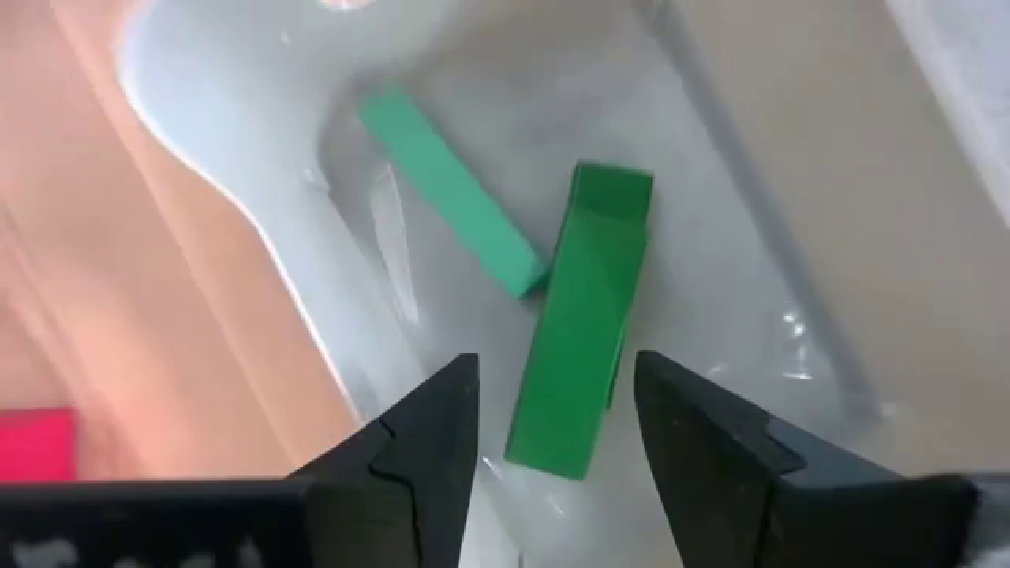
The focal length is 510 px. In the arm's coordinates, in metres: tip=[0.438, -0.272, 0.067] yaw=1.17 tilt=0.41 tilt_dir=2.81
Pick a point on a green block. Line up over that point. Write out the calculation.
Green block: pixel (398, 125)
Spot straight below the gripper: (555, 355)
Offset right in the picture ≈ -0.047 m
Offset up in the picture ≈ 0.069 m
Picture right, in the arm's axes = (cos(yaw), sin(yaw)) = (cos(1.17), sin(1.17)) = (0.390, 0.921)
Picture up, in the arm's axes = (-sin(yaw), cos(yaw)) = (-0.921, 0.390)
Move = offset right × picture right + offset up × picture up = -0.047 × (0.390, 0.921) + 0.069 × (-0.921, 0.390) = (-0.082, -0.016) m
Goal = tip + move = (0.438, -0.272) + (-0.082, -0.016) = (0.356, -0.288) m
Length of the move = √((-0.082)² + (-0.016)²) = 0.084 m
Lined up before the move (within 0.02 m)? 0.084 ≥ 0.02, so no
